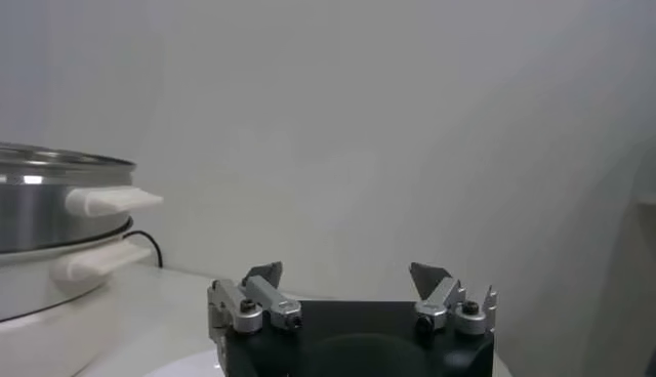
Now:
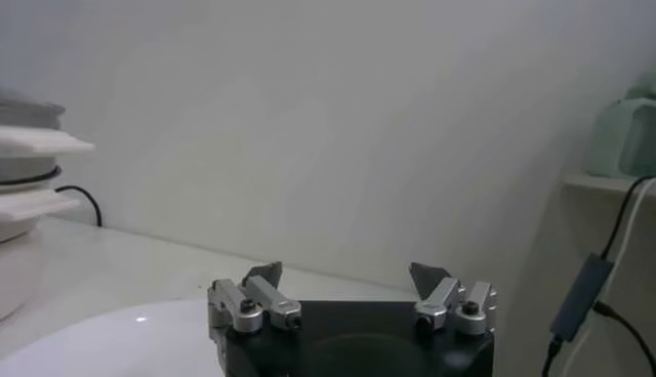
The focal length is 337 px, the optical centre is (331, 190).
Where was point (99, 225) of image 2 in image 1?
[160, 266]
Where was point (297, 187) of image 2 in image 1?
[347, 222]
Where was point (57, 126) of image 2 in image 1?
[130, 182]
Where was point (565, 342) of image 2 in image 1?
out of view
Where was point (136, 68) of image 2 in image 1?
[191, 117]
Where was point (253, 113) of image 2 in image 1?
[300, 151]
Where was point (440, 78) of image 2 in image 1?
[486, 102]
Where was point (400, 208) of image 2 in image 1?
[454, 238]
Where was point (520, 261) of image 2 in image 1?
[594, 291]
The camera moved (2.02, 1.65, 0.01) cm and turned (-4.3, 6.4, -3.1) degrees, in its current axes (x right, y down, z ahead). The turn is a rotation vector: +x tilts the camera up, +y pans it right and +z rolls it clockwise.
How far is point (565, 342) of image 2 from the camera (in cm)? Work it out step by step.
Same point in image 1: out of view, so can't triangulate
Depth by eye ≈ 48.2 cm
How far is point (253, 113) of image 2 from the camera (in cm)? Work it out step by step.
Same point in image 1: (300, 151)
Lens distortion: small
With the camera's turn undone = (300, 151) rotated by (4.3, -6.4, 3.1) degrees = (264, 122)
Disparity in x = 264 − 253 = 11 px
Pixels from centre = 264 − 331 = -67 px
Depth = (focal length × move right − pixels from centre × move ahead) / disparity = (337 × 2.02 − (-67) × 0.01) / 11 = (680.74 − (-0.67)) / 11 = 681.41 / 11 = 61.9 cm
